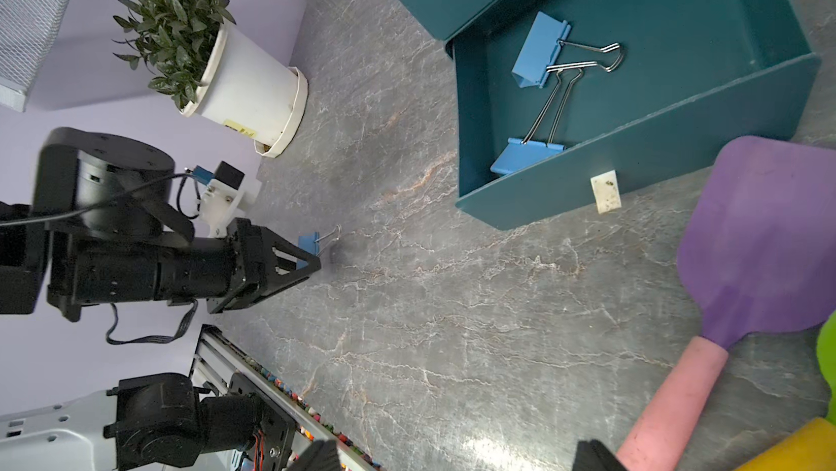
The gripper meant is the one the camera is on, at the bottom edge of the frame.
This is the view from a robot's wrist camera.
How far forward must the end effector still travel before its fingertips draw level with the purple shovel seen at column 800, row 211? Roughly 0.099 m.
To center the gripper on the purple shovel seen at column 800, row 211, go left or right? The answer is right.
